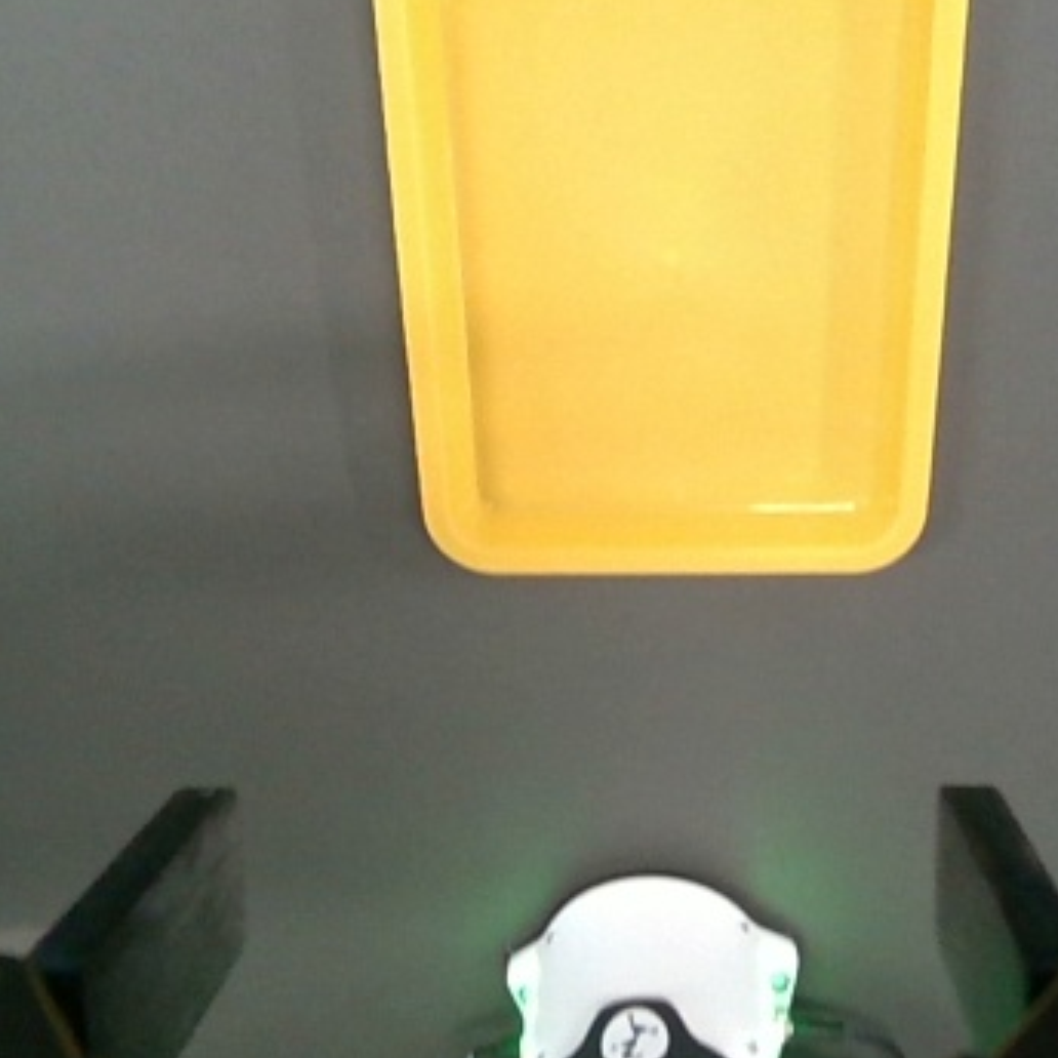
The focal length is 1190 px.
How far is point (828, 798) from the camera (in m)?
0.731
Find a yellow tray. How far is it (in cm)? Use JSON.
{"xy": [675, 115], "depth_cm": 57.6}
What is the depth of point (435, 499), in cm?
63.0
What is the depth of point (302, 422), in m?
0.642
